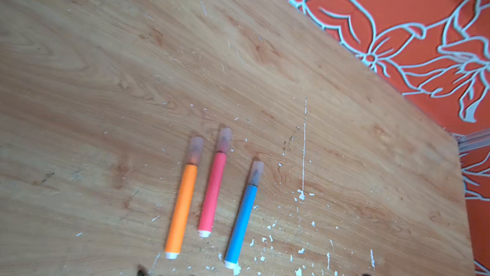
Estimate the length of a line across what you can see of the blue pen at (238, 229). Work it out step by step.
Physical span ≈ 13.5 cm
Opposite edges: (229, 268), (257, 161)
Span in pixels = √((257 - 229)² + (268 - 161)²) = 111 px
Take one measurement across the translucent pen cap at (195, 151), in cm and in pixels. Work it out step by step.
Physical span ≈ 3.7 cm
Opposite edges: (193, 164), (198, 136)
Span in pixels = √((198 - 193)² + (164 - 136)²) = 28 px
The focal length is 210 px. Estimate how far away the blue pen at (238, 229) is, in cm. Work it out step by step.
Distance from the camera = focal length · physical span / span in pixels = 210 · 13.5 / 111 = 25.5 cm
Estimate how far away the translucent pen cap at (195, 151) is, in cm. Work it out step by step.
Distance from the camera = focal length · physical span / span in pixels = 210 · 3.7 / 28 = 27.8 cm
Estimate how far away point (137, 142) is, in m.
0.25
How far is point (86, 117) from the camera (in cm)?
23.1
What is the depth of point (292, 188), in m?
0.33
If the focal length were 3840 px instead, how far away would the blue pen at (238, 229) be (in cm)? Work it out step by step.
Distance from the camera = focal length · physical span / span in pixels = 3840 · 13.5 / 111 = 467.0 cm
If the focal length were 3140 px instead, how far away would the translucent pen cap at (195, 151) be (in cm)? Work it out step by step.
Distance from the camera = focal length · physical span / span in pixels = 3140 · 3.7 / 28 = 414.9 cm
